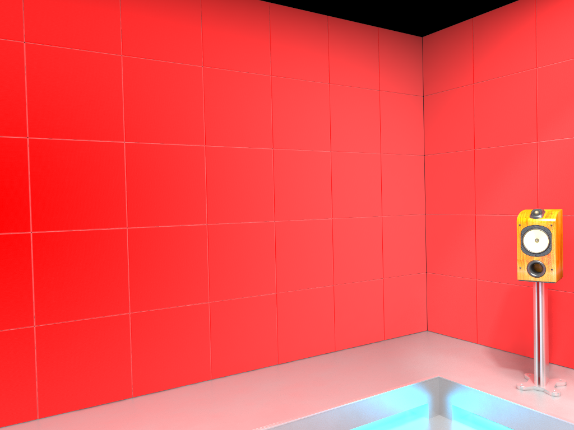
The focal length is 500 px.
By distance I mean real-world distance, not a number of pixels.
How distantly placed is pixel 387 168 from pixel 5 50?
8.92 feet

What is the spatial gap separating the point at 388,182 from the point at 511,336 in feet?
4.77

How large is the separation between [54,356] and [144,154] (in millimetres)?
1229

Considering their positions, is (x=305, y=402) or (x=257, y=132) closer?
(x=305, y=402)

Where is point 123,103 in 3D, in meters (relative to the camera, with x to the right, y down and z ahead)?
(-0.95, -0.64, 2.88)

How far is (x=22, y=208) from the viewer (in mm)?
2604

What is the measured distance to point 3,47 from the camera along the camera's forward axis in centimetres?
255

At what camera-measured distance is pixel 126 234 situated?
289cm

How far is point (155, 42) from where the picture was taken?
298 cm

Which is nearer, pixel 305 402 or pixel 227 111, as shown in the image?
pixel 305 402

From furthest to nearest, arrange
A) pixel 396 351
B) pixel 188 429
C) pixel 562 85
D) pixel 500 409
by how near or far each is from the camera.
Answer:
pixel 396 351
pixel 562 85
pixel 500 409
pixel 188 429

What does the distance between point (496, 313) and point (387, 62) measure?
2.11m

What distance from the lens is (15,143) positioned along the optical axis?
8.48ft

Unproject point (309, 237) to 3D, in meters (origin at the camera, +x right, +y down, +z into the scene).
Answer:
(0.16, 0.16, 3.59)

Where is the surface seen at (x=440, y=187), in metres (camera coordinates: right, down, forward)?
(1.26, -0.22, 4.09)

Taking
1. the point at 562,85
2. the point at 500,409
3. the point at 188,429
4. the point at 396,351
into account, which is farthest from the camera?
the point at 396,351

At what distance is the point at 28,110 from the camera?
262 centimetres

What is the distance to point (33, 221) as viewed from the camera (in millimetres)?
2633

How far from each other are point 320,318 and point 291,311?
27 cm

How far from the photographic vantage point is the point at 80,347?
2.76 meters

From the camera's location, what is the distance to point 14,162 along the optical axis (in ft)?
8.47

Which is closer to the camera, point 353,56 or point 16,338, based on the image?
point 16,338

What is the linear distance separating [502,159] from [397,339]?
5.29 ft
